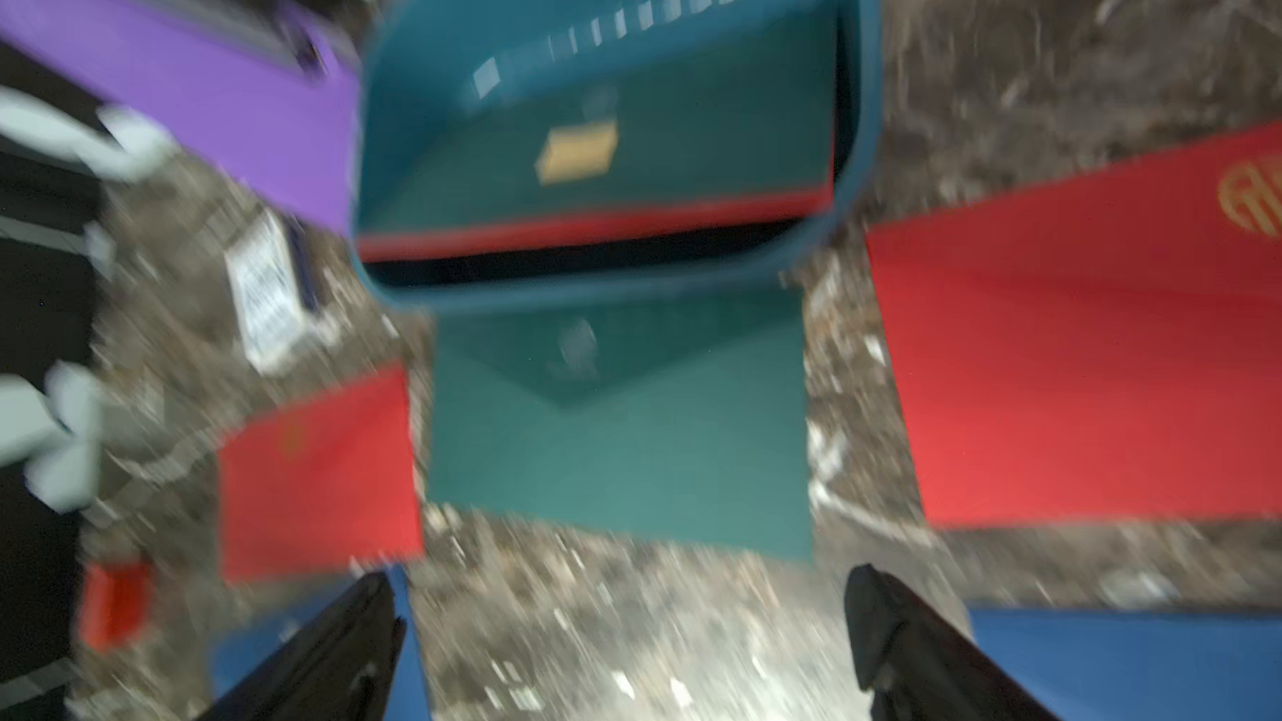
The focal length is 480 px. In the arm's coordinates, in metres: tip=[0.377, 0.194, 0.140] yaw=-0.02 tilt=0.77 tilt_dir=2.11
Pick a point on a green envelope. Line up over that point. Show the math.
Green envelope: pixel (625, 417)
Where the gripper would land: (757, 493)
Offset right in the image ≈ -0.064 m
Offset up in the image ≈ 0.030 m
Image right, in the arm's axes = (cos(yaw), sin(yaw)) = (cos(-0.02), sin(-0.02)) = (1.000, -0.020)
Image up, in the arm's axes = (-sin(yaw), cos(yaw)) = (0.020, 1.000)
Move = offset right × image right + offset up × image up = -0.064 × (1.000, -0.020) + 0.030 × (0.020, 1.000) = (-0.063, 0.031) m
Target = tip + move = (0.377, 0.194) + (-0.063, 0.031) = (0.314, 0.225) m
Length of the move = √((-0.063)² + 0.031²) = 0.070 m
Lined up already (within 0.02 m)? 0.070 ≥ 0.02, so no
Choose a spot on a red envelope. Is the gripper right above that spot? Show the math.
Red envelope: pixel (1096, 308)
Where the gripper would land: (757, 493)
Offset right in the image ≈ 0.118 m
Offset up in the image ≈ 0.067 m
Image right, in the arm's axes = (cos(yaw), sin(yaw)) = (cos(-0.02), sin(-0.02)) = (1.000, -0.020)
Image up, in the arm's axes = (-sin(yaw), cos(yaw)) = (0.020, 1.000)
Move = offset right × image right + offset up × image up = 0.118 × (1.000, -0.020) + 0.067 × (0.020, 1.000) = (0.119, 0.065) m
Target = tip + move = (0.377, 0.194) + (0.119, 0.065) = (0.496, 0.259) m
Length of the move = √(0.119² + 0.065²) = 0.136 m
Lined up (within 0.02 m)? 0.136 ≥ 0.02, so no
